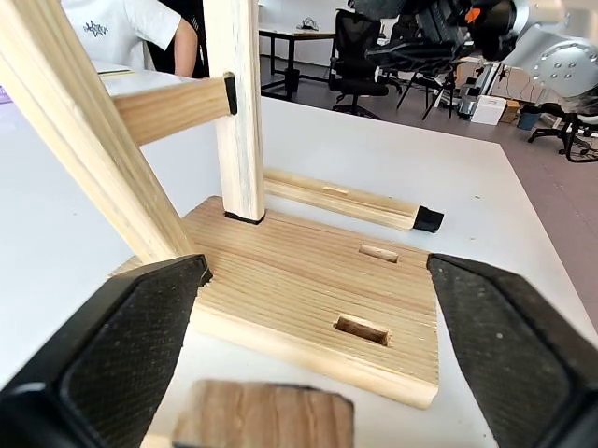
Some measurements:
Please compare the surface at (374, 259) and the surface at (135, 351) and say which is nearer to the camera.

The surface at (135, 351).

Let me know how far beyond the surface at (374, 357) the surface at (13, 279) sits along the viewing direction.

Approximately 0.042 metres.

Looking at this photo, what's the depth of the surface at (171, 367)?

Approximately 0.077 metres.

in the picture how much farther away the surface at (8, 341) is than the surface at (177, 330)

Approximately 0.101 metres.

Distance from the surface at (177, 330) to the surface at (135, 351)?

Approximately 0.018 metres.

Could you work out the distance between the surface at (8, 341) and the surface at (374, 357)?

Approximately 0.235 metres.

